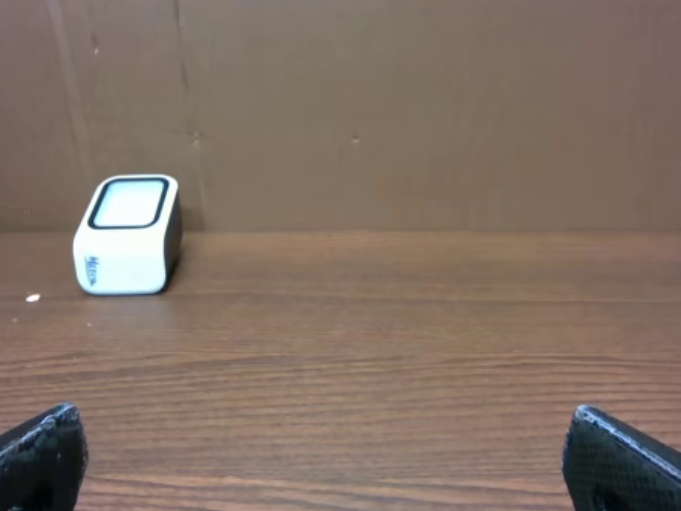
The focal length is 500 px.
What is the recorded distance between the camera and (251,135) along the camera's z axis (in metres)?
0.597

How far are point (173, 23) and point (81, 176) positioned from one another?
22.8 centimetres

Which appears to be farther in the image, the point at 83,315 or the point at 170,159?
the point at 170,159

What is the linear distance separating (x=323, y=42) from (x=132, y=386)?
0.407 m

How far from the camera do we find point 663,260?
57.0cm

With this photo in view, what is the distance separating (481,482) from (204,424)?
18.3cm

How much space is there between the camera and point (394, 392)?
1.217ft

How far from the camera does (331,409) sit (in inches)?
13.93

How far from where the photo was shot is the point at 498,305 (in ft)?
1.583

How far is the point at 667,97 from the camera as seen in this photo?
577 millimetres

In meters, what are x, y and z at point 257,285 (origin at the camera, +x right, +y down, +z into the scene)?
(-0.086, 0.031, 0.515)

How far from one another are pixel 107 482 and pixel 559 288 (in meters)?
0.435

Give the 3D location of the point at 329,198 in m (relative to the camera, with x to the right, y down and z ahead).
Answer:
(-0.014, -0.073, 0.632)

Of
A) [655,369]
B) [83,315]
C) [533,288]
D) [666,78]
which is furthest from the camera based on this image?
[666,78]

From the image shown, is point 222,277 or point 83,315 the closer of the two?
point 83,315

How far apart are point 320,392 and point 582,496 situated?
0.292 meters

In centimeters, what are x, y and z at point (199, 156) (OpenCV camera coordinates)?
(-17.5, -12.3, 60.9)

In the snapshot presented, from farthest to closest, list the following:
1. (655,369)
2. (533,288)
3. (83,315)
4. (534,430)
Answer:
1. (533,288)
2. (83,315)
3. (655,369)
4. (534,430)

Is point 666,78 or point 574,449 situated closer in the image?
point 574,449

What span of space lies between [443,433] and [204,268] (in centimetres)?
32.3

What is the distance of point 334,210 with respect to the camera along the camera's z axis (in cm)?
63.9

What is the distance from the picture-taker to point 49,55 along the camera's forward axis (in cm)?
55.5

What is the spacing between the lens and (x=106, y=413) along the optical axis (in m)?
0.347
